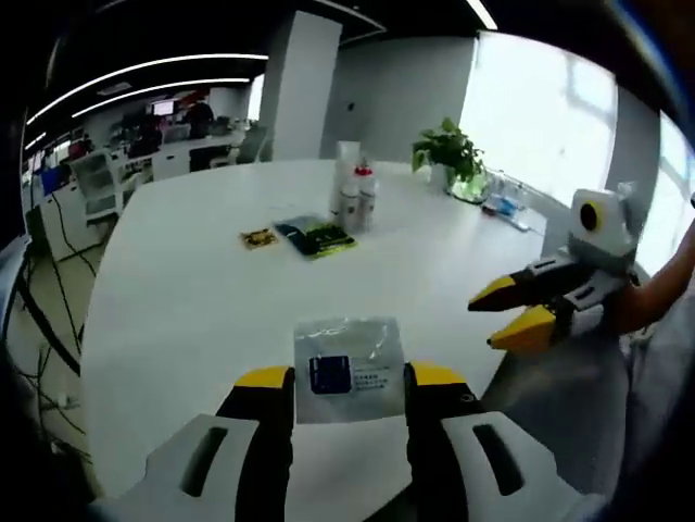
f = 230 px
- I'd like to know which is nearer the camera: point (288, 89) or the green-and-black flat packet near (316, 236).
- The green-and-black flat packet near (316, 236)
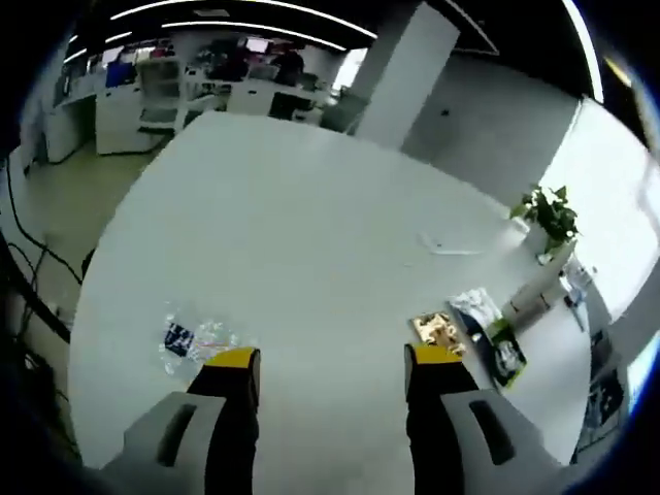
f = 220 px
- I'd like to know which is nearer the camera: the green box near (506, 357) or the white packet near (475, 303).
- The green box
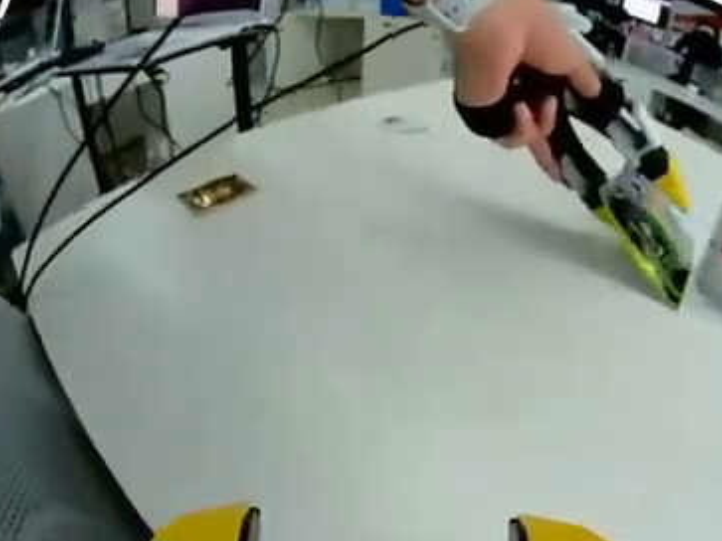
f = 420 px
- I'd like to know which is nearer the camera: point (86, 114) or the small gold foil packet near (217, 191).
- The small gold foil packet near (217, 191)
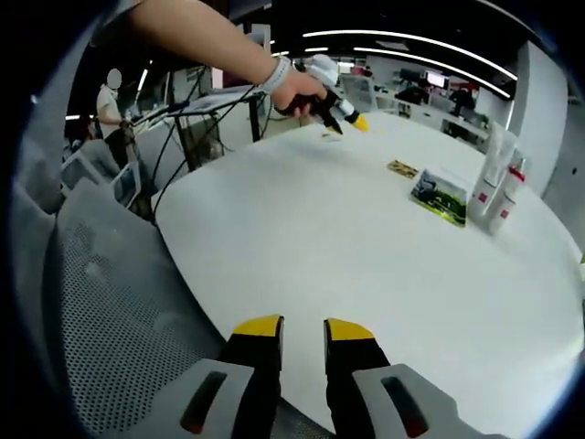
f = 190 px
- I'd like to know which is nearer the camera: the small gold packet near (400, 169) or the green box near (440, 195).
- The green box
